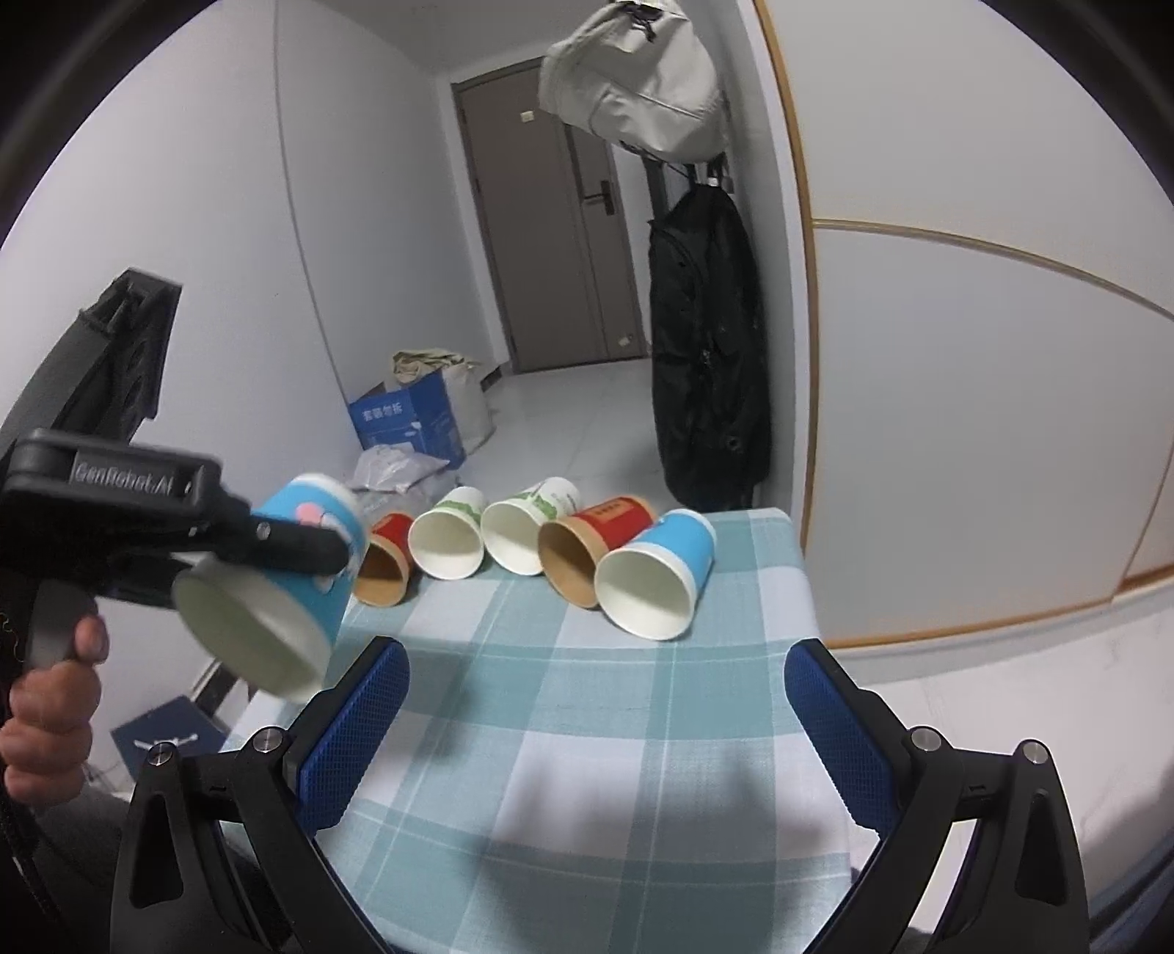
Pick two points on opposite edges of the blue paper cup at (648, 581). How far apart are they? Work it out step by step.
Physical size ≈ 9.3 cm
Edges: (630, 632), (676, 510)
Size in the image = sqrt((676 - 630)^2 + (632 - 510)^2) = 130 px
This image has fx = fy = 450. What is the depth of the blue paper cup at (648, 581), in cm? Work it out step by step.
Depth = focal length * physical size / size in the image = 450 * 9.3 / 130 = 32.2 cm
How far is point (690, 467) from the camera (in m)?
0.620
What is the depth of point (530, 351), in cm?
265.6
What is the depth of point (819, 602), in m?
0.547
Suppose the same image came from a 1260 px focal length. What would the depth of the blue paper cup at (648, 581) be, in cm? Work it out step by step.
Depth = focal length * physical size / size in the image = 1260 * 9.3 / 130 = 90.1 cm
